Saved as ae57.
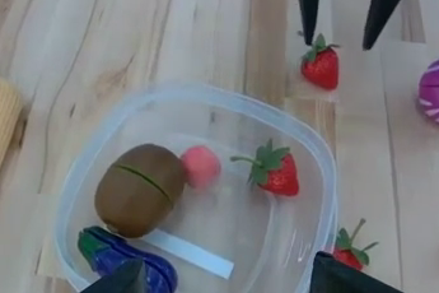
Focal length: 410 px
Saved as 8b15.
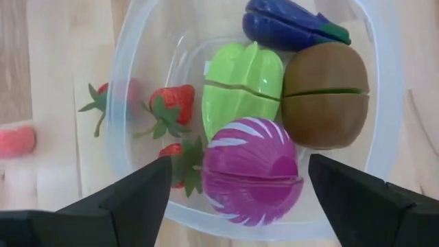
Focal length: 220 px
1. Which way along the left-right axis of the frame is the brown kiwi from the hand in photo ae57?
left
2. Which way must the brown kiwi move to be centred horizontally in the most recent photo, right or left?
left
